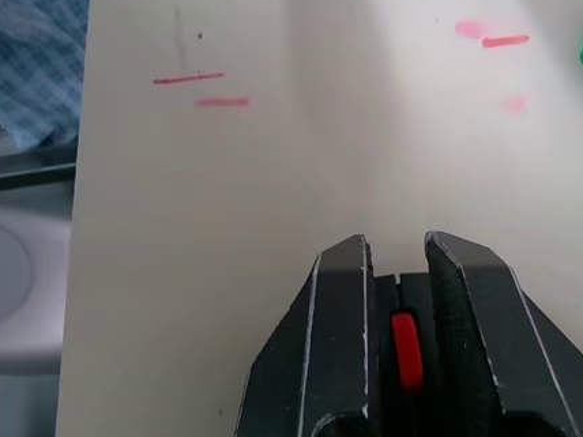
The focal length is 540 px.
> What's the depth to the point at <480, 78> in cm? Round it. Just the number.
15
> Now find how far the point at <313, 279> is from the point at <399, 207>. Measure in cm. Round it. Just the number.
7
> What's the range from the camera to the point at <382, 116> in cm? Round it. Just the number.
15
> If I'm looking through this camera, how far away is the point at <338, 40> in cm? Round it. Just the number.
16
